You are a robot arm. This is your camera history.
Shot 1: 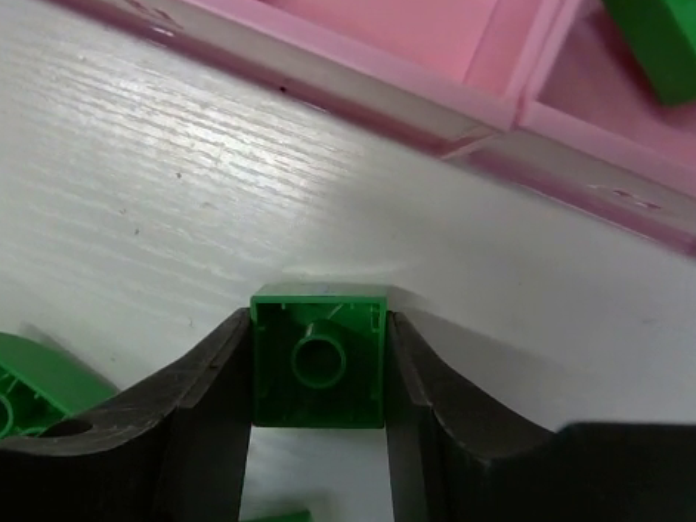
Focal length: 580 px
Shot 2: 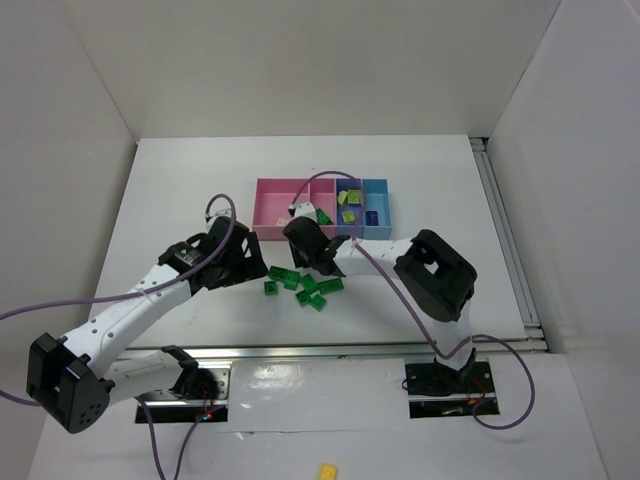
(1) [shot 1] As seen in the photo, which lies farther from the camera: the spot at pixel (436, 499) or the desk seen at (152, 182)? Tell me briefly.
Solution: It would be the desk seen at (152, 182).
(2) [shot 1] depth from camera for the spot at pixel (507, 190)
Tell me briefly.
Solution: 15.8 cm.
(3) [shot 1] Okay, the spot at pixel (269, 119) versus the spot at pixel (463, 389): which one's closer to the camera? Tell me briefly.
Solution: Closer: the spot at pixel (463, 389)
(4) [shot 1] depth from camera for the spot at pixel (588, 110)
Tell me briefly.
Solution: Its depth is about 15.2 cm.
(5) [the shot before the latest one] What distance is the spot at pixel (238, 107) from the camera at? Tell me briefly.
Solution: 15.8 cm or so.
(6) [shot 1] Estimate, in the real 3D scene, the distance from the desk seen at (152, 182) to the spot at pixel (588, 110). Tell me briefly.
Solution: ~12.0 cm
